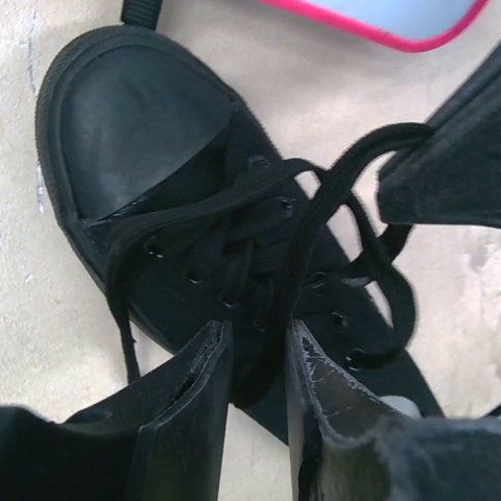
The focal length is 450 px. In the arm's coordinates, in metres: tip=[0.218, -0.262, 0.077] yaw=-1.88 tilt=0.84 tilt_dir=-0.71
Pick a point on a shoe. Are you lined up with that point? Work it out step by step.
Shoe: pixel (192, 223)
Where the gripper would land if it went straight down: (207, 298)
Gap right in the picture ≈ -0.017 m
Gap up in the picture ≈ 0.034 m
Picture right, in the arm's axes = (cos(yaw), sin(yaw)) = (cos(-1.88), sin(-1.88)) = (-0.304, -0.953)
Picture up, in the arm's axes = (-sin(yaw), cos(yaw)) = (0.953, -0.304)
Move = gap right * picture right + gap up * picture up = -0.017 * (-0.304, -0.953) + 0.034 * (0.953, -0.304) = (0.038, 0.006) m
New position = tip + move = (0.218, -0.262) + (0.038, 0.006) = (0.256, -0.256) m
Distance to move = sqrt(0.038^2 + 0.006^2) = 0.038 m
Lined up (within 0.02 m)? 0.038 >= 0.02, so no
